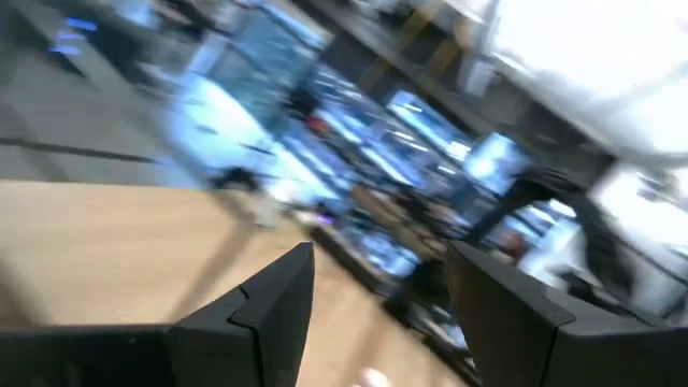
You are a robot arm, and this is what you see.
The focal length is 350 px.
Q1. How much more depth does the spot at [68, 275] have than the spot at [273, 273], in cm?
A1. 15.6 centimetres.

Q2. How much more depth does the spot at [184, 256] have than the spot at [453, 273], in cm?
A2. 24.1 centimetres.

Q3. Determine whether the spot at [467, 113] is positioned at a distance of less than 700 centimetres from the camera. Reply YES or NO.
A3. YES.

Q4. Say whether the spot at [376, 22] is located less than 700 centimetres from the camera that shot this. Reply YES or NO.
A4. YES.

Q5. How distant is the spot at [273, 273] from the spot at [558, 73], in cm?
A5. 393.2 centimetres.

